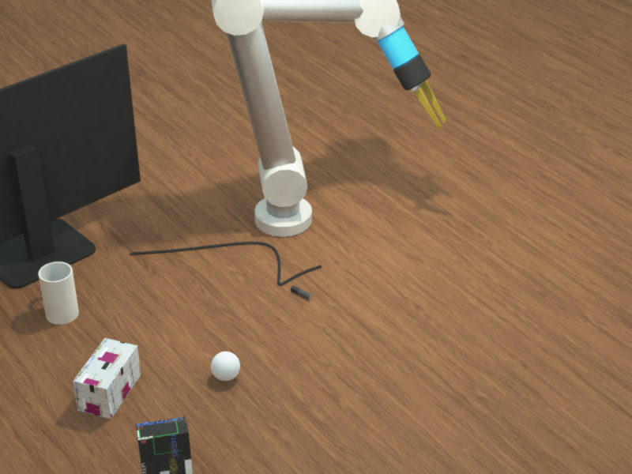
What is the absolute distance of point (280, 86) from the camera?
3.257 m

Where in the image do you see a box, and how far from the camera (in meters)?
[107,378], 2.187 meters

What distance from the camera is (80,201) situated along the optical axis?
8.657ft

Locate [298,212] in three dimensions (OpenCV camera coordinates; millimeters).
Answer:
(-41, -57, 2697)

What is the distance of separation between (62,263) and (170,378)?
1.136 feet

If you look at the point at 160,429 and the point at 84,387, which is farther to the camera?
the point at 84,387

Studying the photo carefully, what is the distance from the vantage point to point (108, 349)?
88.65 inches

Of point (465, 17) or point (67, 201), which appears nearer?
point (67, 201)

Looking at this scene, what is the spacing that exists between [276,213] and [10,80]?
1052 mm

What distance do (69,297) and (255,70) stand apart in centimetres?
60.6

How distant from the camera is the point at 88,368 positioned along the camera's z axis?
220.8cm

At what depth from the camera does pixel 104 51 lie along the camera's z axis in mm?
2504

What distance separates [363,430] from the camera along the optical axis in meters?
2.183

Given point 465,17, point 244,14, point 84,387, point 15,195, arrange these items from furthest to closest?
point 465,17, point 15,195, point 244,14, point 84,387

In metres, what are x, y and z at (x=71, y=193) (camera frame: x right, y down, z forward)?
(-0.544, -0.097, 2.611)

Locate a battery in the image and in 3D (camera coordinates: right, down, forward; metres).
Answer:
[301, 292], at (-0.031, 0.118, 2.496)

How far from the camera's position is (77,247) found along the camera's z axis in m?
2.632

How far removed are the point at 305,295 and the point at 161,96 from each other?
0.967m

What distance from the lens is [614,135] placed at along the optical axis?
9.983ft
